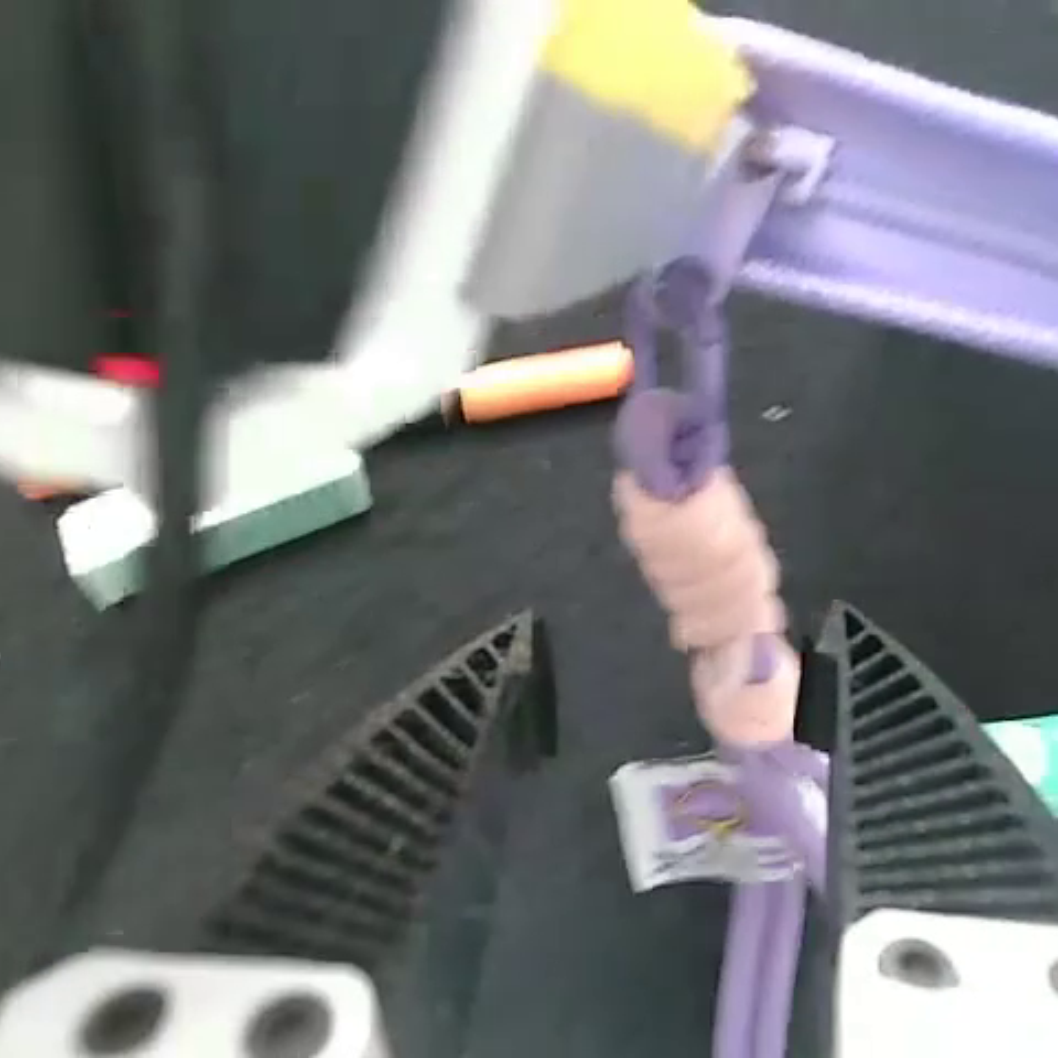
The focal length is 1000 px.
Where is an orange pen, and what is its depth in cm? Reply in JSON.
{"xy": [534, 382], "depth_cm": 24.8}
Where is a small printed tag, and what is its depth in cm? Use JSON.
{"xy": [684, 821], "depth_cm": 19.6}
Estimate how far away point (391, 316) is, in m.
0.066
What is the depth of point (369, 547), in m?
0.228
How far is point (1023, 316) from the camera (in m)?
0.119
